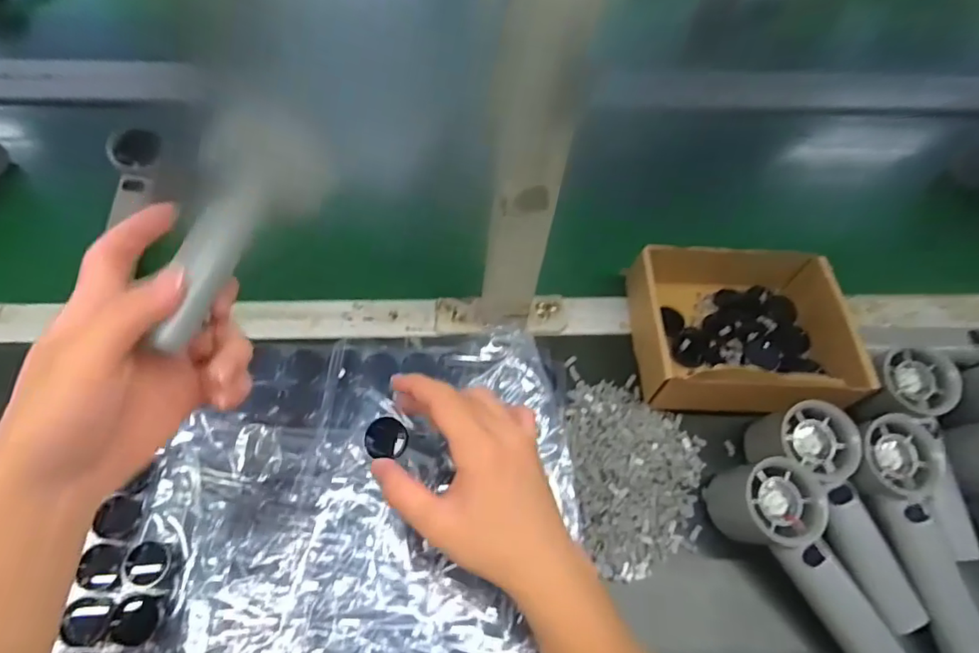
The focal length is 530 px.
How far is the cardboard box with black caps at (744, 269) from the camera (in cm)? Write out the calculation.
Edges: (629, 330), (862, 338)
Physical size: about 19.9 cm
Size in pixels = sqrt((862 - 629)^2 + (338 - 330)^2) = 233 px
Distance from the camera = focal length * physical size / size in pixels = 530 * 19.9 / 233 = 45.3 cm
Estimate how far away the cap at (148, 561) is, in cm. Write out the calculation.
Edges: (124, 563), (171, 563)
Physical size: about 3.2 cm
Size in pixels = 171 - 124 = 47 px
Distance from the camera = focal length * physical size / size in pixels = 530 * 3.2 / 47 = 36.1 cm
